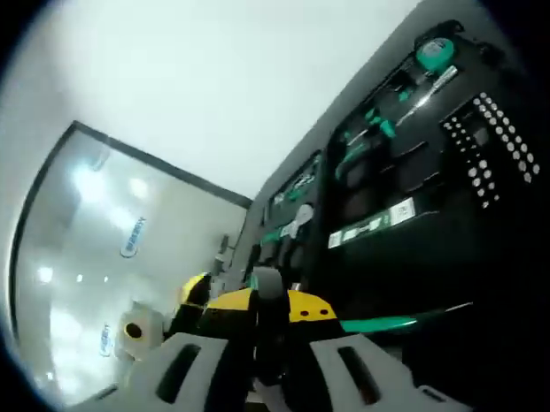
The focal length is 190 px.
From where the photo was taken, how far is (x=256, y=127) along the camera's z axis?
2.002ft

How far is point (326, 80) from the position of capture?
40.1 centimetres

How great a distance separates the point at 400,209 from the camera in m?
0.119

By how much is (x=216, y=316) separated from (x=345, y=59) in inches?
20.84

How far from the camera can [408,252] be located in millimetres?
99

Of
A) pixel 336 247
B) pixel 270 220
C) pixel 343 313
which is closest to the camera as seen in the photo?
pixel 343 313

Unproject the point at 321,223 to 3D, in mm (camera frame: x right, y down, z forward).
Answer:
(55, 21, 218)

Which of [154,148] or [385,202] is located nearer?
[385,202]

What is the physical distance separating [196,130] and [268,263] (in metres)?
0.623

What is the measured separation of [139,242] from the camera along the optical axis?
2.472 feet

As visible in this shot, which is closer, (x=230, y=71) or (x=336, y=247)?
(x=336, y=247)

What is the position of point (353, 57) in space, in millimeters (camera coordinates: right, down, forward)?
(195, -363, 320)

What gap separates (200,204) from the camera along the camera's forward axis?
0.978 metres

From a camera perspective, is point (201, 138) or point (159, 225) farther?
point (159, 225)

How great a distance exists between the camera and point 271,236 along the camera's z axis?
0.366 meters

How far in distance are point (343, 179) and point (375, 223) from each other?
88 millimetres

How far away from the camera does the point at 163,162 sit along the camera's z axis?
924 mm

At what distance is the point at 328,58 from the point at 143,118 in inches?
31.72

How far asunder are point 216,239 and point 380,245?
3.032ft

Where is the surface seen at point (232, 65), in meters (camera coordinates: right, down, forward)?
(-0.119, -0.398, 0.411)

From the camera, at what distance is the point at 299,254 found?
0.238 m

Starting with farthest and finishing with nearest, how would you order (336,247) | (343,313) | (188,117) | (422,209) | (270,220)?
(188,117) > (270,220) > (336,247) > (343,313) > (422,209)

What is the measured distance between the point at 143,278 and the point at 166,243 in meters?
0.230
